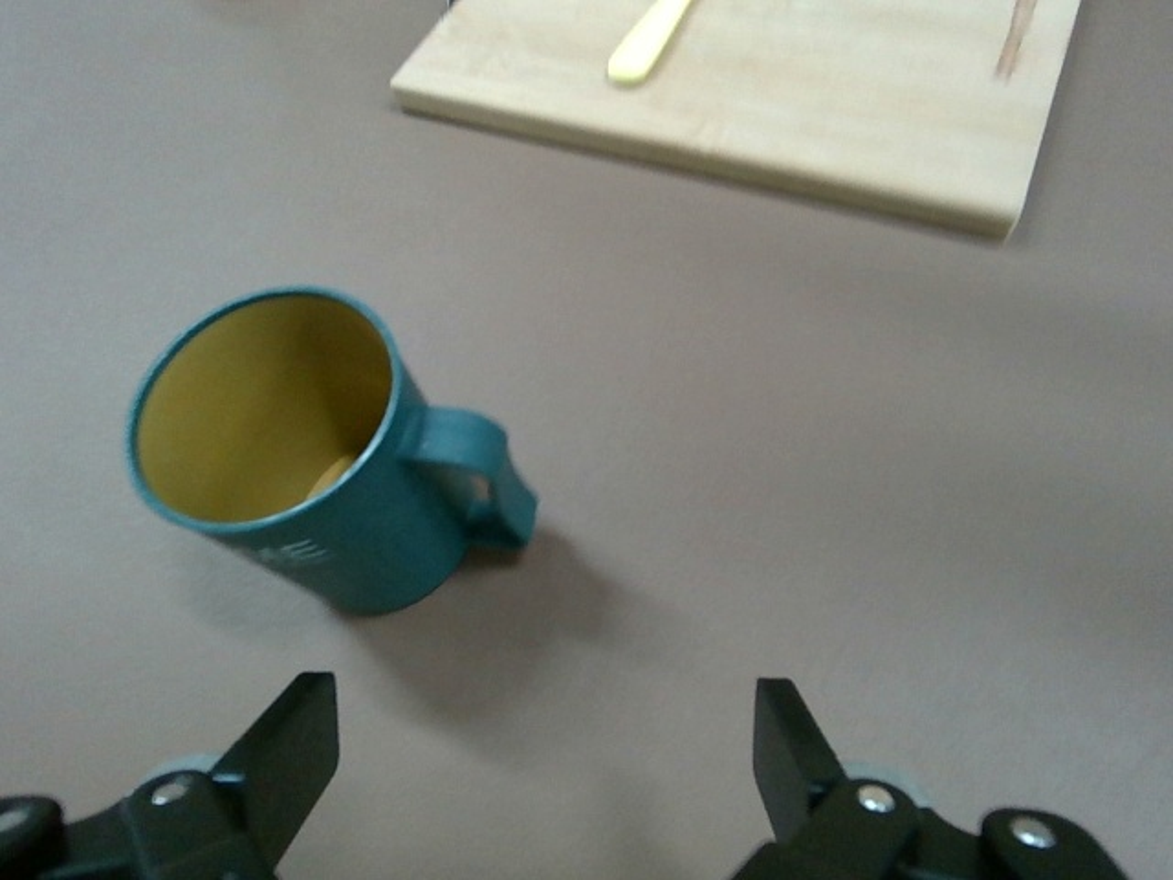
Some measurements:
Q: What depth does the camera see the teal cup @ (x=286, y=439) at?
A: The teal cup @ (x=286, y=439) sits about 10.3 inches away.
Q: Need to know how long the teal cup @ (x=286, y=439) is before moving on.
A: Roughly 4.6 inches at its longest.
Q: Does the teal cup @ (x=286, y=439) measure less than 4.7 inches from side to side? Yes or no?
A: Yes
